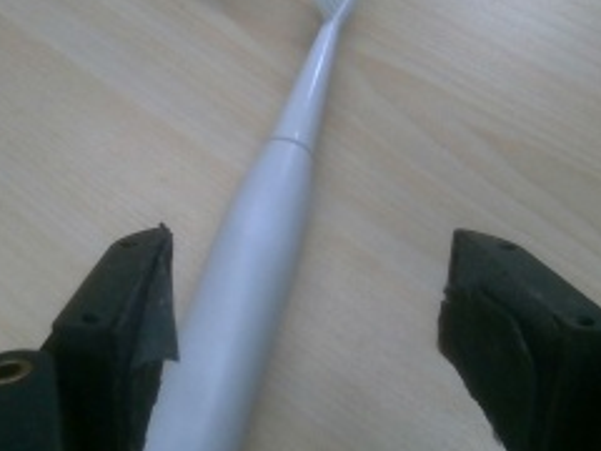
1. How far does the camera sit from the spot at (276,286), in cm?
Depth: 16 cm.
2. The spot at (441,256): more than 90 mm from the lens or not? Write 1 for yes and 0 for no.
1
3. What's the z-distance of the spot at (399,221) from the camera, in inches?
It's roughly 7 in from the lens.
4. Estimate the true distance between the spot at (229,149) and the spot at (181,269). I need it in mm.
They're about 46 mm apart.
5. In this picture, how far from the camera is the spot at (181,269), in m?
It's about 0.17 m away.
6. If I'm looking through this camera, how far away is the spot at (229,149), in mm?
Somewhere near 190 mm.
